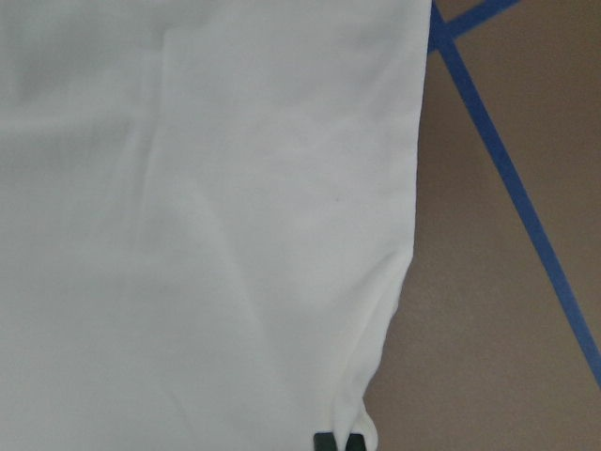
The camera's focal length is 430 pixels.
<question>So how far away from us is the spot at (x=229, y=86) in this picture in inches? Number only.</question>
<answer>8.9</answer>
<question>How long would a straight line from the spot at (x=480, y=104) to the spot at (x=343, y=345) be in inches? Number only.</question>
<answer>6.1</answer>
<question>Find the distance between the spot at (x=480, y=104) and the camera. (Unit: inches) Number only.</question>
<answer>9.8</answer>
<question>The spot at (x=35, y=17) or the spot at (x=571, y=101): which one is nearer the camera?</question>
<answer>spot at (x=35, y=17)</answer>
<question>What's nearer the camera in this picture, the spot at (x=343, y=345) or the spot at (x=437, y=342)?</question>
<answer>spot at (x=343, y=345)</answer>
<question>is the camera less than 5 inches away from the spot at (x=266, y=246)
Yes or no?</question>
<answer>No.</answer>
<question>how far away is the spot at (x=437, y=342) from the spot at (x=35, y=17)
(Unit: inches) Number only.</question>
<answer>10.9</answer>
